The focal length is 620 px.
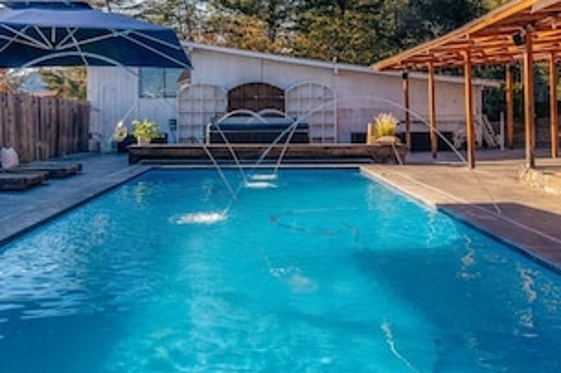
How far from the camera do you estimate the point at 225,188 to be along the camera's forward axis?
11.8m

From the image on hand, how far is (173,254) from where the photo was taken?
6.48 m

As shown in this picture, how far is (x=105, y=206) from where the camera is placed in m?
9.34

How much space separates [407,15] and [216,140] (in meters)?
16.8

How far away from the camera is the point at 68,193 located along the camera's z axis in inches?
383

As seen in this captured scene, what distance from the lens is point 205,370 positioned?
3752 mm

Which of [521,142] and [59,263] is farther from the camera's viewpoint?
[521,142]

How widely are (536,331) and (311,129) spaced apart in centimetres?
1514

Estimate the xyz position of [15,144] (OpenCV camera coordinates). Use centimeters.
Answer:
(-616, -99, 1386)

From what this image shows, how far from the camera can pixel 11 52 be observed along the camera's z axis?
9.05 metres

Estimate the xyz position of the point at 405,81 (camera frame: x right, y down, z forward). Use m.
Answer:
(3.54, -3.03, 17.73)

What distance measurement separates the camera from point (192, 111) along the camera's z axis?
62.8 feet

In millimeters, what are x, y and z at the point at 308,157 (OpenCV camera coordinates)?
(660, -772, 15584)

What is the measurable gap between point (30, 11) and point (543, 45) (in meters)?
10.9

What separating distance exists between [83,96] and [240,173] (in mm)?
23883

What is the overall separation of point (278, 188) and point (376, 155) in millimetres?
4650

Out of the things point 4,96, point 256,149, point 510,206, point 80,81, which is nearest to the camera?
point 510,206

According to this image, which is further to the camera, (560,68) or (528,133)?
(560,68)

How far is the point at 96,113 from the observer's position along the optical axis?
19670 millimetres

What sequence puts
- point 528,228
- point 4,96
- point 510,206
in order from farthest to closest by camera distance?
1. point 4,96
2. point 510,206
3. point 528,228

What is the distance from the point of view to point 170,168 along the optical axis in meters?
15.1

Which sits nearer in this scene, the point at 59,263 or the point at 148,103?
the point at 59,263

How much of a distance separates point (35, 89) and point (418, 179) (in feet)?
153
